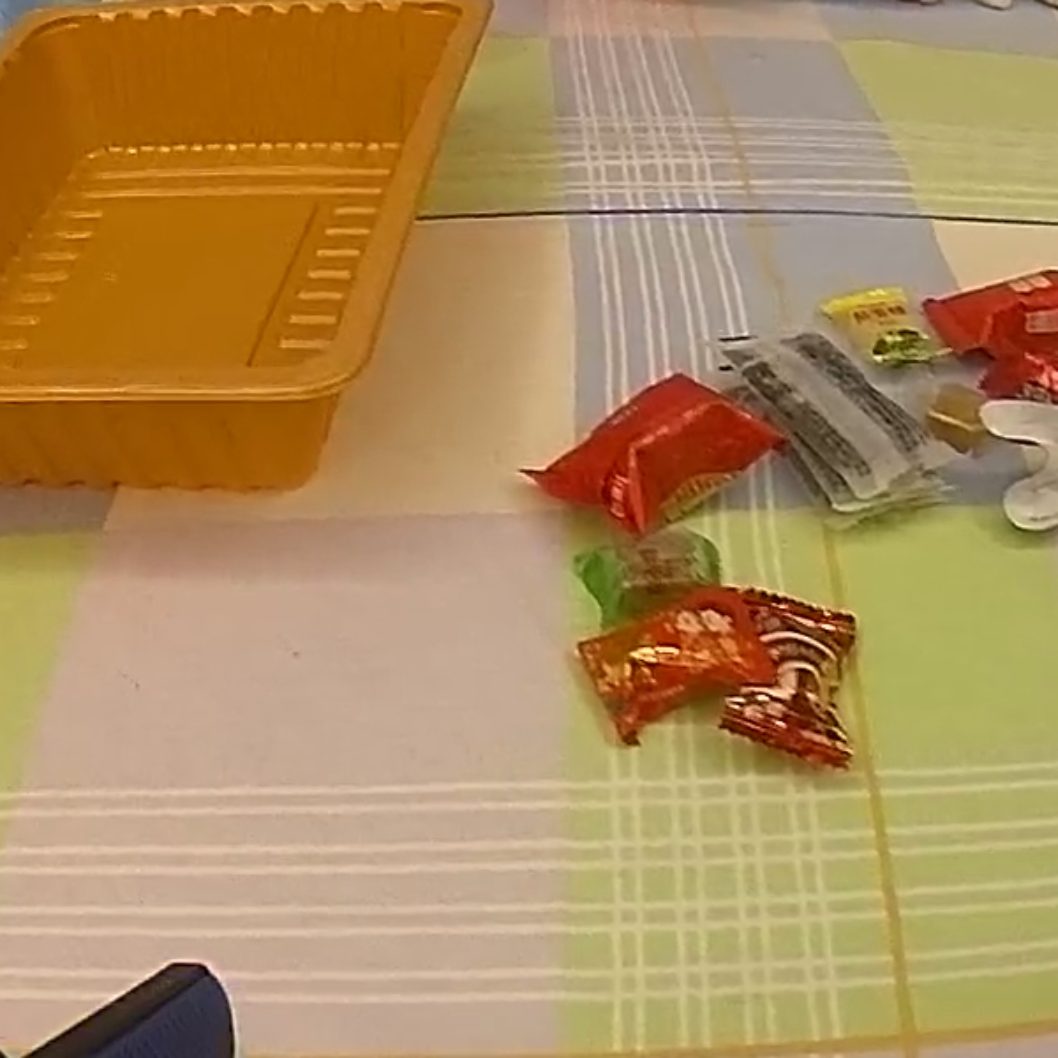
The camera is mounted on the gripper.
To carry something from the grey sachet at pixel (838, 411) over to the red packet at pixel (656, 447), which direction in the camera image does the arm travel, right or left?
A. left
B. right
A. left
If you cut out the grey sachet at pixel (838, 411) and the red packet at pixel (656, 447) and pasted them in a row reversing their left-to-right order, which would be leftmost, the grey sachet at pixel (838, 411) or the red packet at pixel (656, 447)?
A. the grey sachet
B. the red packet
A. the grey sachet
